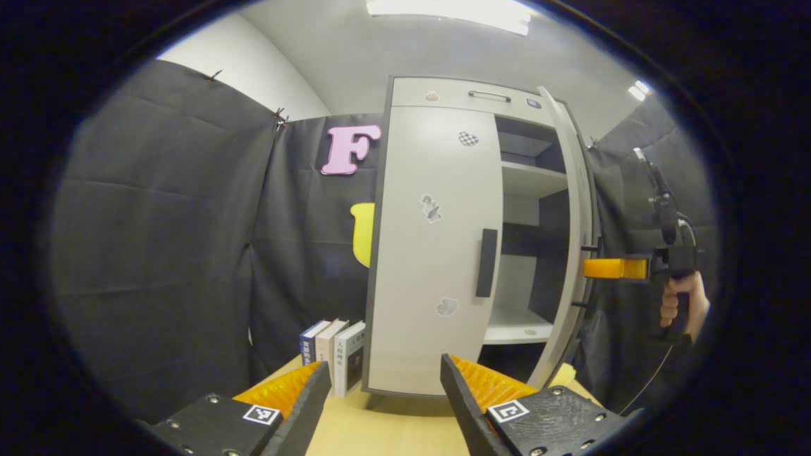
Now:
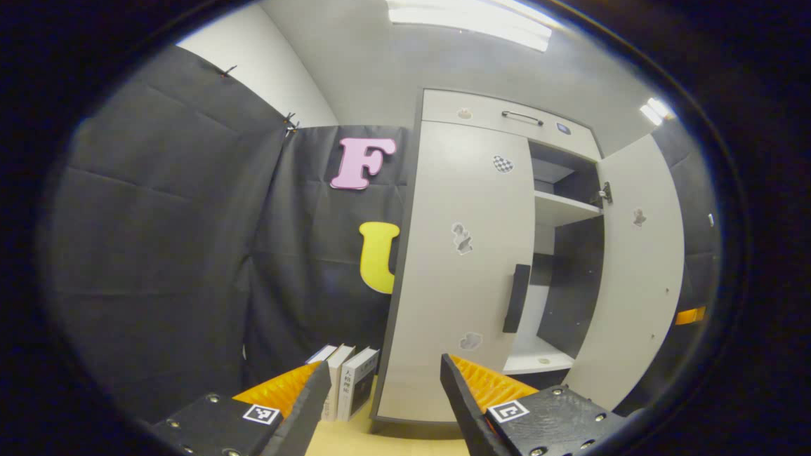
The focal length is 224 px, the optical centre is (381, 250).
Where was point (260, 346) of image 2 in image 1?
[264, 329]
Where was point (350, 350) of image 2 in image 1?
[343, 324]
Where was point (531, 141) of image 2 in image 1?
[498, 116]
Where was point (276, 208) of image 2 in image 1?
[272, 198]
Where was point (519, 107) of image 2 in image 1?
[487, 86]
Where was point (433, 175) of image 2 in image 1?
[402, 154]
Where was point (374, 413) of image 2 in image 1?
[365, 385]
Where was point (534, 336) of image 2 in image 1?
[524, 308]
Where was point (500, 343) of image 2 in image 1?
[477, 308]
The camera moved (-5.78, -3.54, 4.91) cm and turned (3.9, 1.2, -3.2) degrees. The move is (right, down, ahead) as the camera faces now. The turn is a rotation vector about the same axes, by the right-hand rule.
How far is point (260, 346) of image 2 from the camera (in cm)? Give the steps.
Match in image 1: (264, 329)
Lens distortion: too large to triangulate
Depth by eye ≈ 89.6 cm
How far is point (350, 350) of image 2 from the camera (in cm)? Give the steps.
Match in image 1: (343, 324)
Lens distortion: too large to triangulate
Depth by eye ≈ 62.4 cm
